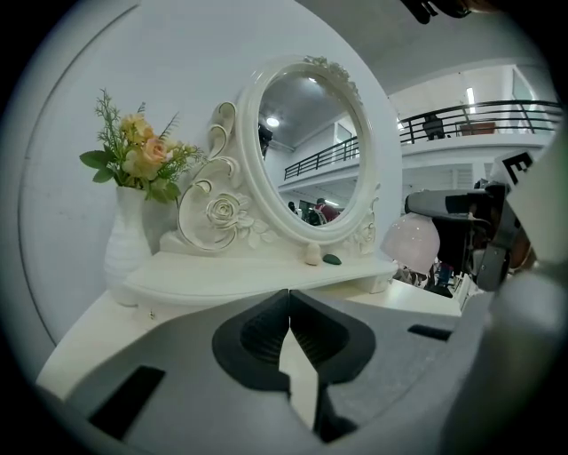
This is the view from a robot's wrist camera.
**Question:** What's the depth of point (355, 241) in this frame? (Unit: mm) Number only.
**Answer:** 449

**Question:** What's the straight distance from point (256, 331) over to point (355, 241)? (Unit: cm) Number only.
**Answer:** 46.9

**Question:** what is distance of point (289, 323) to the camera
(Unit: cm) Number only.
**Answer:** 9.8

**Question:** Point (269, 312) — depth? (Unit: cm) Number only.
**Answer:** 7.7

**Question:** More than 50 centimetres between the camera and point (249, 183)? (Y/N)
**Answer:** N

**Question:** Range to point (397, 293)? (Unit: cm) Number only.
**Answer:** 36.5

